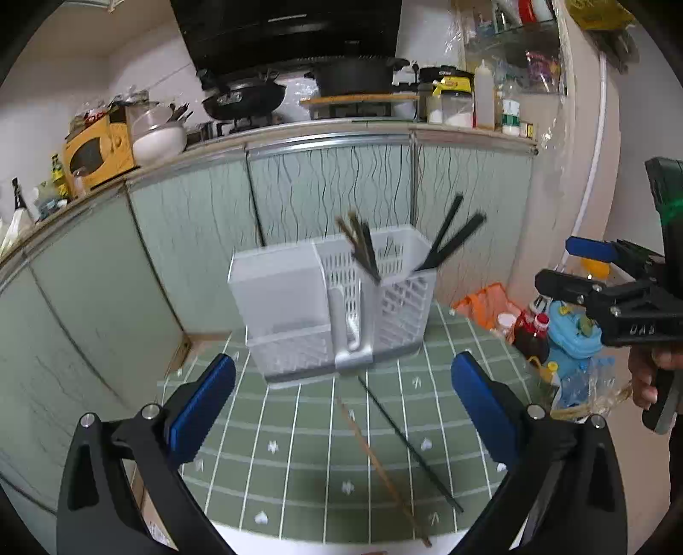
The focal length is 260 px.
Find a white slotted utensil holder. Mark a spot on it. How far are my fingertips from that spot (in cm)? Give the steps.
Where the fingertips would meet: at (341, 353), depth: about 13.1 cm
White slotted utensil holder: at (345, 322), depth: about 31.5 cm
Ahead = object depth - fingertip depth = 31.5 - 13.1 = 18.4 cm
Right of the fingertips: about 0.4 cm
Down from the fingertips: about 1.1 cm
Distance = sqrt(ahead^2 + right^2 + down^2) = sqrt(18.4^2 + 0.4^2 + 1.1^2) = 18.4 cm
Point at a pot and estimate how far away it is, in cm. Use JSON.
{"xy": [340, 76], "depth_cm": 68.3}
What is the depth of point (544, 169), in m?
0.592
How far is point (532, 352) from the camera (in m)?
0.594
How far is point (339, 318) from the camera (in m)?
0.309
